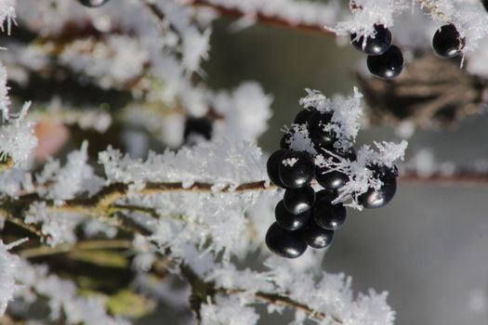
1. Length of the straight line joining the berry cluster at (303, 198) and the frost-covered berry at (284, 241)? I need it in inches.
0.5 inches
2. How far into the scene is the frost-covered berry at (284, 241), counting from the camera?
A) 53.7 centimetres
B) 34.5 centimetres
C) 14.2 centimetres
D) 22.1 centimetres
C)
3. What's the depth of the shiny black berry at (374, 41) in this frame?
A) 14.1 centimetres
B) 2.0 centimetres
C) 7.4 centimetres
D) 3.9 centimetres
A)
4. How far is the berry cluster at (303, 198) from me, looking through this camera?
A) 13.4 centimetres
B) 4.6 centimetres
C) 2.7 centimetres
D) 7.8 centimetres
A)
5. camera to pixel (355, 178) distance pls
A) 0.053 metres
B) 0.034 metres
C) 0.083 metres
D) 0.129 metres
D)
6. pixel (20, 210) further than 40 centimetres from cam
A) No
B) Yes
A)
